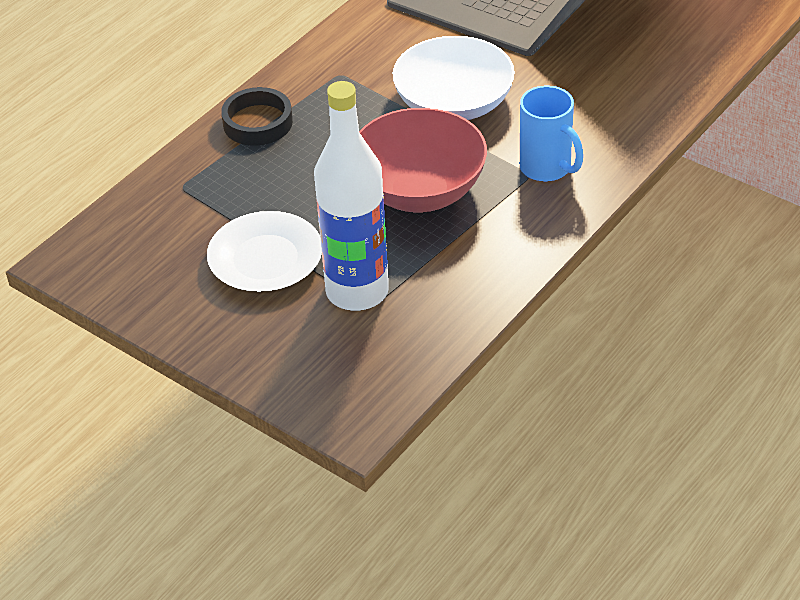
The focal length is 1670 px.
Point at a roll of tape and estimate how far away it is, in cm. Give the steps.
Position in the image: (262, 132)
Opposite edges: (222, 121), (291, 111)
Apparent size = √((291 - 222)² + (121 - 111)²) = 70 px
Actual size ≈ 9.2 cm
Depth = focal length · actual size / apparent size = 1670 · 9.2 / 70 = 219.5 cm
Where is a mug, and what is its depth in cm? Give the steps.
Position in the image: (548, 134)
Opposite edges: (551, 86), (551, 180)
Apparent size = 180 - 86 = 94 px
Actual size ≈ 11.8 cm
Depth = focal length · actual size / apparent size = 1670 · 11.8 / 94 = 209.6 cm
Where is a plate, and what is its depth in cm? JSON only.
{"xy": [264, 251], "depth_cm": 204.5}
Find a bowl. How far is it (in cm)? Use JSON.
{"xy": [425, 157], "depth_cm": 214.8}
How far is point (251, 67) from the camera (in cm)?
334.7
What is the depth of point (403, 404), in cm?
187.0
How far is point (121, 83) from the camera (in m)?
3.326
